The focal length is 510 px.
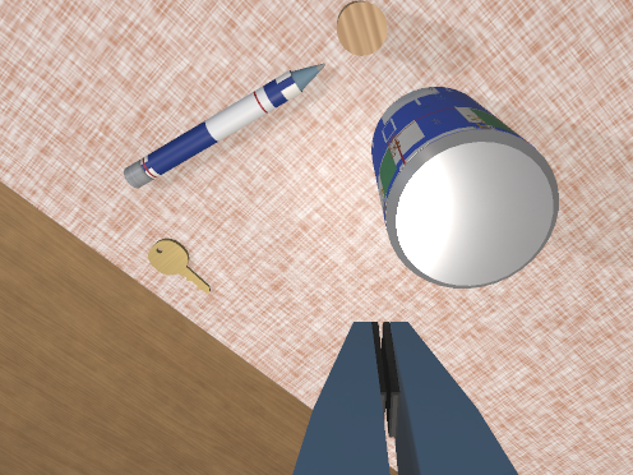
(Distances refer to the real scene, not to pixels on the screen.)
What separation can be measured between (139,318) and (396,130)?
1.177 m

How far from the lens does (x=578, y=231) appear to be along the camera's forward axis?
1.086ft

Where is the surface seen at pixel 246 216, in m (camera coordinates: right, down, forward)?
(-0.045, -0.014, 0.336)

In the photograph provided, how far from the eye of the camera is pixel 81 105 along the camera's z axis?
0.308 m

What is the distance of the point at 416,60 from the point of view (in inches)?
11.35

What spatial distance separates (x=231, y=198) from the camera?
0.331 metres

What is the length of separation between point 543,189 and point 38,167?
0.963 feet

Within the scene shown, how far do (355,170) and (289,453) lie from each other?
4.404ft

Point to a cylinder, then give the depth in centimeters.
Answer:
(361,28), 24.2 centimeters

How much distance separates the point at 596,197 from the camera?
320 mm

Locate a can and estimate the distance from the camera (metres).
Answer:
(461, 189), 0.206 metres

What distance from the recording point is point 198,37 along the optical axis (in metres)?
0.288

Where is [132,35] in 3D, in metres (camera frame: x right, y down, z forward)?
(-0.104, -0.114, 0.289)

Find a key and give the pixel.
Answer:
(175, 262)

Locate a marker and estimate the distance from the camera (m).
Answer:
[220, 125], 0.295 m

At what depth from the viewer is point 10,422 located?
1462 mm

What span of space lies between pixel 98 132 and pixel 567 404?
1.282ft

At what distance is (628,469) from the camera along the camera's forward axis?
42.4cm
